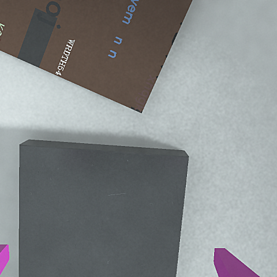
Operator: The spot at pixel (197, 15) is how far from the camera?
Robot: approx. 8.6 inches
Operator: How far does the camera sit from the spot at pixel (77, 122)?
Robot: approx. 9.1 inches
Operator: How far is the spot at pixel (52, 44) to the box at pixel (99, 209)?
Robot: approx. 4.8 inches
